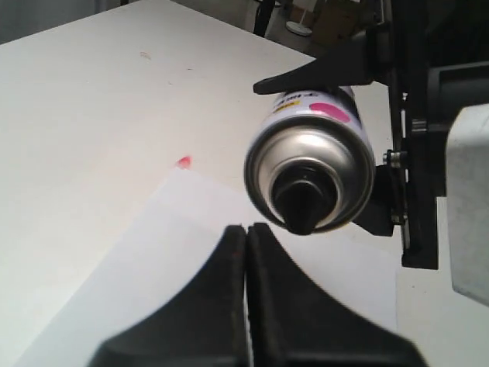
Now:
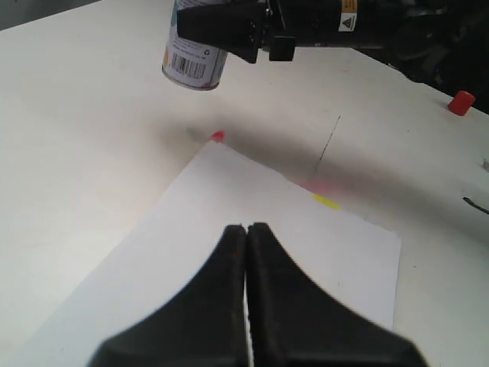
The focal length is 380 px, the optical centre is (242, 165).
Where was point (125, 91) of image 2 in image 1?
[76, 123]
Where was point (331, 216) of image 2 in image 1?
[315, 239]
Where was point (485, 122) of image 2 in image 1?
hidden
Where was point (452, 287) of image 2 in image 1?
[456, 304]
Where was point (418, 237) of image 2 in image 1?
hidden
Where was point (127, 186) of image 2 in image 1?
[77, 230]
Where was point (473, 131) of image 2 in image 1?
hidden
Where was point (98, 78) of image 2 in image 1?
[45, 111]
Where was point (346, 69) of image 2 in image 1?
hidden
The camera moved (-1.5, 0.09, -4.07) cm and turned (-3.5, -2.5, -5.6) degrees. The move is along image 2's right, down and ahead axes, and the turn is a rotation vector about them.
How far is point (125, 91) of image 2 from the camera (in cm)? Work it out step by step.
In image 1: (76, 123)
Lens distortion: small
With the camera's turn undone = (76, 123) rotated by (3.5, 2.5, 5.6) degrees = (100, 85)
Parallax in x = 100 - 125 = -25 px
Pixels from centre = 100 - 242 = -142 px
Depth = (focal length · move right - pixels from centre · move ahead) / parallax = (380 · (-1.5) - (-142) · (-4.07)) / (-25) = (-570 - 577.94) / (-25) = -1147.94 / (-25) = 45.9 cm
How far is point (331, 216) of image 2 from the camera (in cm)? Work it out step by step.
In image 1: (315, 239)
Lens distortion: small
With the camera's turn undone = (315, 239) rotated by (3.5, 2.5, 5.6) degrees = (325, 223)
Parallax in y = 223 - 216 = 7 px, too small to triangulate
Depth ≈ 40.8 cm
